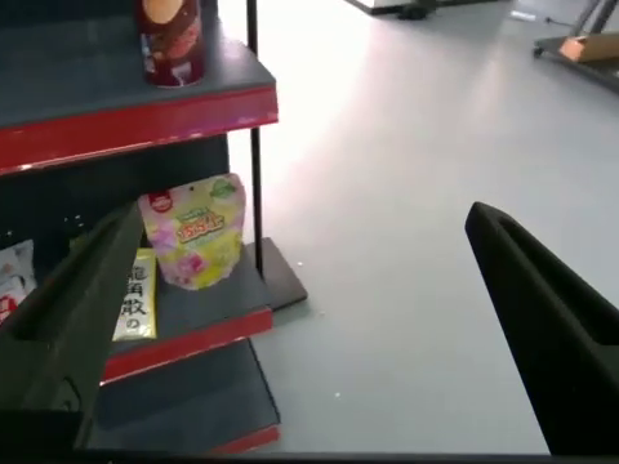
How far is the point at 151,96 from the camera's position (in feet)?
1.35

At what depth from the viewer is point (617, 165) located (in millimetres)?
2318

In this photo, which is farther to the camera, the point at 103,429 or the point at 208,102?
the point at 103,429

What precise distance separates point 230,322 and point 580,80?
10.362 feet

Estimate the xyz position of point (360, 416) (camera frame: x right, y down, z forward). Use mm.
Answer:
(143, 524, 1221)

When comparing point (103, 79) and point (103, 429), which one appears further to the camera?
point (103, 429)

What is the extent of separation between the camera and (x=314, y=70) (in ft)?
8.67

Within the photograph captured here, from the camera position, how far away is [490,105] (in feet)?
8.49

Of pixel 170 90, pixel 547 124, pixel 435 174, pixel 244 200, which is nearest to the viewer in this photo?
pixel 170 90

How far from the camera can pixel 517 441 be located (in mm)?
1240

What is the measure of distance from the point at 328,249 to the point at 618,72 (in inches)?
100.22

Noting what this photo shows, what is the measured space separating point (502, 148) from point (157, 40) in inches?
87.32

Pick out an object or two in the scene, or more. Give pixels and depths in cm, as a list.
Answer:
- pink-and-green snack bag [196, 232]: 70.0 cm
- maroon cylindrical can [172, 31]: 39.4 cm
- red-edged dark metal shelf [52, 135]: 37.7 cm

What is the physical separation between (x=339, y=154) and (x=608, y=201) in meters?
1.25

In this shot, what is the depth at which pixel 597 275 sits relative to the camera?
1747mm

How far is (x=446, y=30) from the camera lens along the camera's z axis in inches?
129.92

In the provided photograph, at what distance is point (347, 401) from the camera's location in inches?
49.07

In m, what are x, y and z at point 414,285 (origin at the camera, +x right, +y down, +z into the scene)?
(0.380, 0.196, 1.588)
